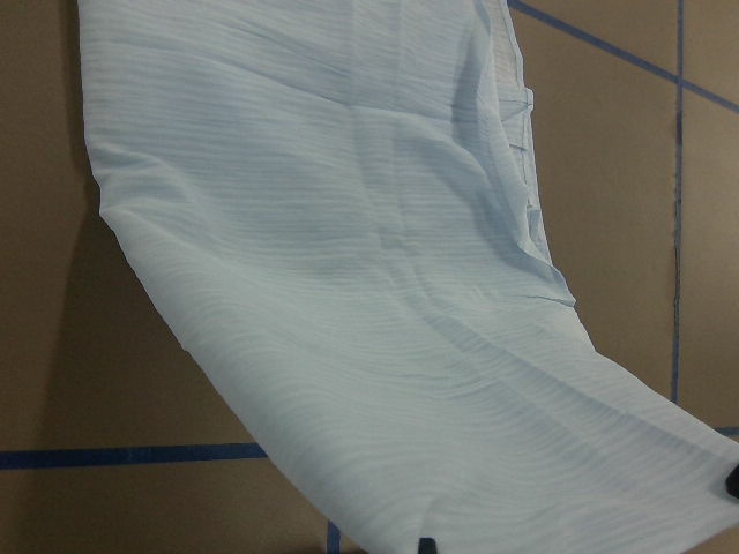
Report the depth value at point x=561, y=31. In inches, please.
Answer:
About 20.5 inches.
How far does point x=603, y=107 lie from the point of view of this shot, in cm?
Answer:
About 54.5 centimeters.
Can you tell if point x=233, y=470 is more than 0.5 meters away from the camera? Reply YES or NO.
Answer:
NO.
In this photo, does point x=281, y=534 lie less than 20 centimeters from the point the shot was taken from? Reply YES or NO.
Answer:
NO.
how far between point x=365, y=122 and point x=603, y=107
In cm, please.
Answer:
About 28.6 centimeters.
